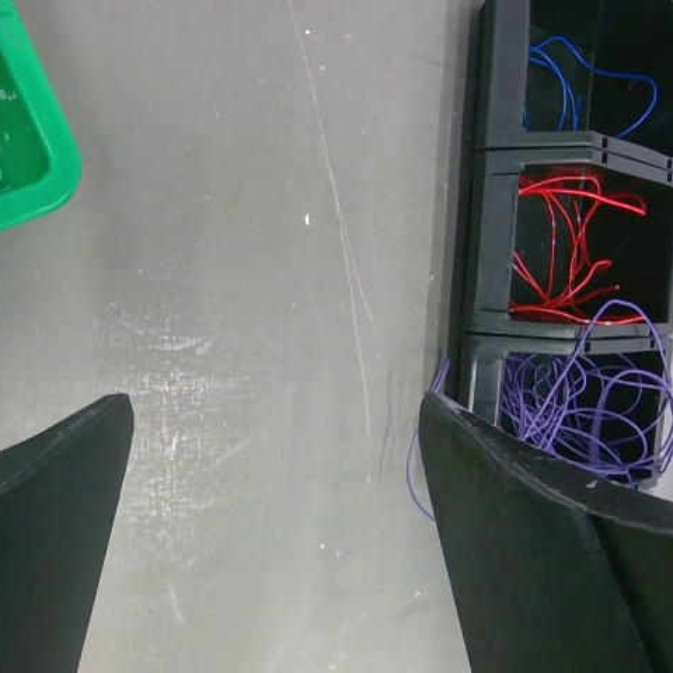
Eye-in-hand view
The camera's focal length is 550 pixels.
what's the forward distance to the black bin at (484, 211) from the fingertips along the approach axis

Approximately 219mm

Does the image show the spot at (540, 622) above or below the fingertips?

Below

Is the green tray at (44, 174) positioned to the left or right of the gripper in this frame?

Left

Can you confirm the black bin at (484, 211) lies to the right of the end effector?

Yes

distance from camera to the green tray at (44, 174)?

Approximately 194mm

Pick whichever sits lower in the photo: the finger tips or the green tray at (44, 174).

The finger tips

